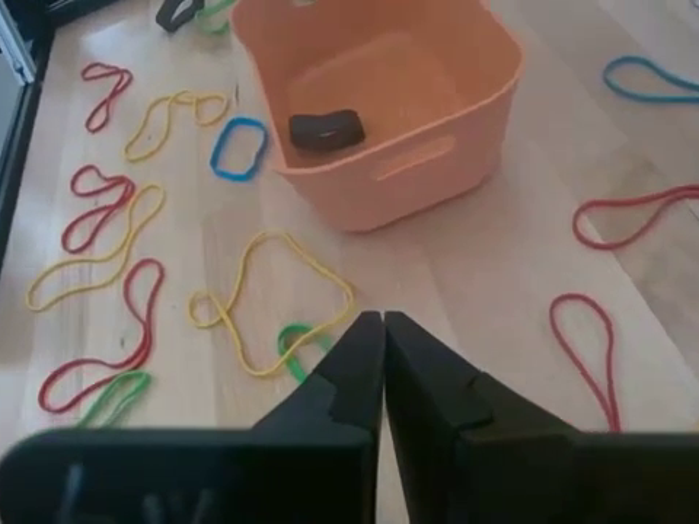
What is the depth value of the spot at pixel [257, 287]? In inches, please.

12.0 in

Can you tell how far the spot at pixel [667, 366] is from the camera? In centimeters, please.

22.1 cm

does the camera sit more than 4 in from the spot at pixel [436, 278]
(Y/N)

Y

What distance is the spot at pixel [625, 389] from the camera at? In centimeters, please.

22.1 cm

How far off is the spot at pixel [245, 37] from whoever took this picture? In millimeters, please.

343 mm

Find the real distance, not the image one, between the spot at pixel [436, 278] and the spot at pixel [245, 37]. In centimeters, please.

22.6 cm

